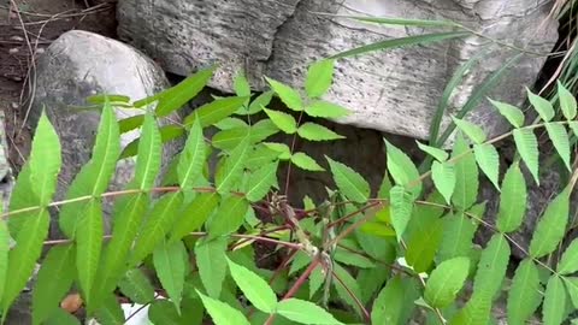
(1) Say the depth of the green leaf at (x=401, y=42). In meters, please. Roughly is fine.
Solution: The depth is 1.6 m.
(2) Say the depth of the stone at (x=83, y=81). In meters, please. Roughly is fine.
Solution: The depth is 1.7 m.
(3) Say the depth of pixel (x=513, y=66). In meters, please. Roughly is fine.
Solution: The depth is 1.7 m.
(4) Say the depth of pixel (x=497, y=266). In meters, please. Roughly is fine.
Solution: The depth is 1.2 m.
(5) Say the depth of pixel (x=383, y=63). In meters, please. Roughly is fine.
Solution: The depth is 1.7 m.
